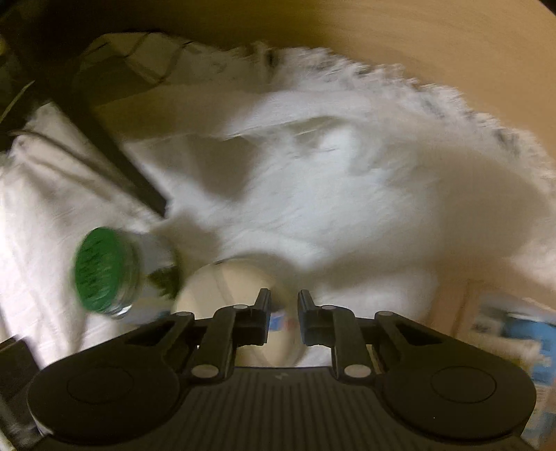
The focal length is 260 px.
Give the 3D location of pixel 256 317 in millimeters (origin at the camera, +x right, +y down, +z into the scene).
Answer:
(-10, 31, 89)

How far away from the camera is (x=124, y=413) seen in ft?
0.12

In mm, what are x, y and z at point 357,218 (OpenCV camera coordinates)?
(43, -9, 148)

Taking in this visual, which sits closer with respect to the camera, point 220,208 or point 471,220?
point 471,220

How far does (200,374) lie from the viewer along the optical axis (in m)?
0.05

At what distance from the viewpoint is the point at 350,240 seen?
15.7 centimetres

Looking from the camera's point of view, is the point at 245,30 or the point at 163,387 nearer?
the point at 163,387

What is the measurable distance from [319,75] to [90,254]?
206 millimetres

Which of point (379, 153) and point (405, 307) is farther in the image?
point (405, 307)

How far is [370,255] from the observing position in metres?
0.16

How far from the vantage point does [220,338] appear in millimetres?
69

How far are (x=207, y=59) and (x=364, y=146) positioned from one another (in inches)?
6.51

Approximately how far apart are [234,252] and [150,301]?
0.07m

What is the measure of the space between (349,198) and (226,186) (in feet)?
0.32

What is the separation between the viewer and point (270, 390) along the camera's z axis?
2.00 inches

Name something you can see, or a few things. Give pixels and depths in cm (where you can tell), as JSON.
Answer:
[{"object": "checked cloth", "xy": [138, 58]}, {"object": "wooden desk", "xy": [382, 35], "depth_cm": 10.9}, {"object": "pouch", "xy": [226, 291], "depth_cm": 13.8}, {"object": "jar", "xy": [104, 267], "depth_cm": 14.3}]

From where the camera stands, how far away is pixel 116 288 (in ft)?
0.45

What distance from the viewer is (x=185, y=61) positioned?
0.18m
